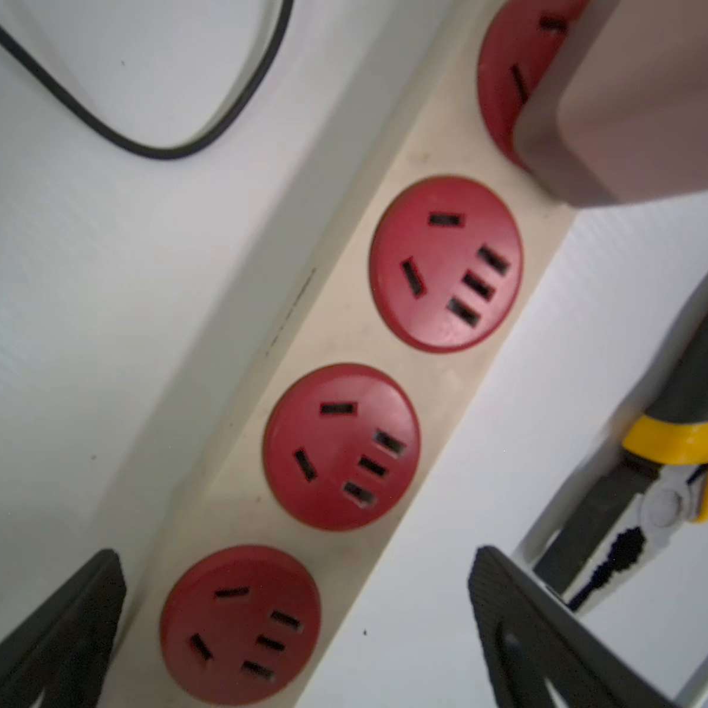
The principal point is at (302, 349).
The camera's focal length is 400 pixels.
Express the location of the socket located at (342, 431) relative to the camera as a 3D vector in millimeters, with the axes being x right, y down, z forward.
9, 17, 85
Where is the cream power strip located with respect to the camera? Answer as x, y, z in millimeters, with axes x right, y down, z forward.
-7, 44, 86
